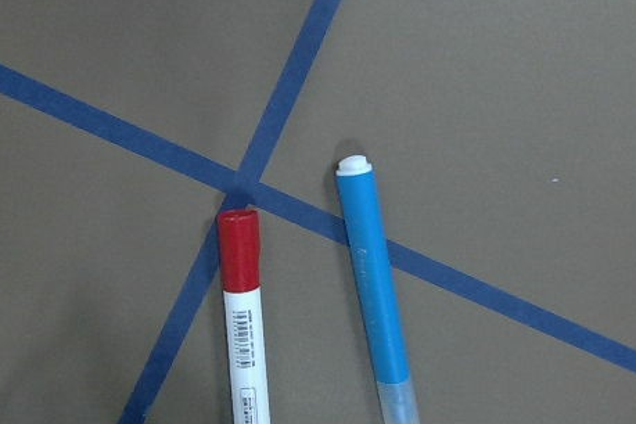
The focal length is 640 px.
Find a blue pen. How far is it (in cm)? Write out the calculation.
Position in the image: (356, 186)
Edge pixels: (362, 310), (396, 304)
Span in pixels = √((396 − 362)² + (310 − 304)²) = 35 px
Actual span ≈ 1.4 cm
Distance = focal length × actual span ÷ span in pixels = 640 × 1.4 ÷ 35 = 25.6 cm
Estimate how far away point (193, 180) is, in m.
0.261
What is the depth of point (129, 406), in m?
0.268
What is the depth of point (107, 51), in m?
0.249
